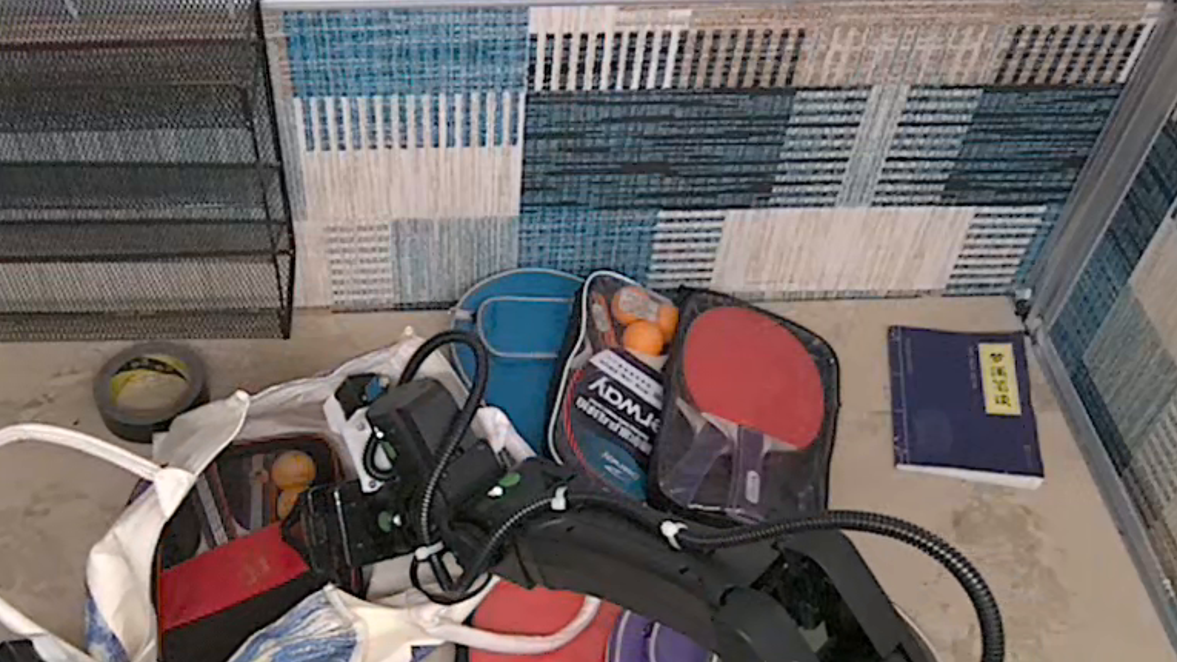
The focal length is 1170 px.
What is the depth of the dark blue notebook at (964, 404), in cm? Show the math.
Edge pixels: (890, 404), (1039, 404)
Real span ≈ 14.3 cm
Span in pixels = 1039 − 890 = 149 px
Distance = focal length × real span / span in pixels = 1170 × 14.3 / 149 = 112.3 cm
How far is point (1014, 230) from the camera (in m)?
1.204
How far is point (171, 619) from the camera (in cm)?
98.1
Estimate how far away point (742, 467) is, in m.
1.045
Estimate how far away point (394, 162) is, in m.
1.132
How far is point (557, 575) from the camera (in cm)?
74.5
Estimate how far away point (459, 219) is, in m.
1.186
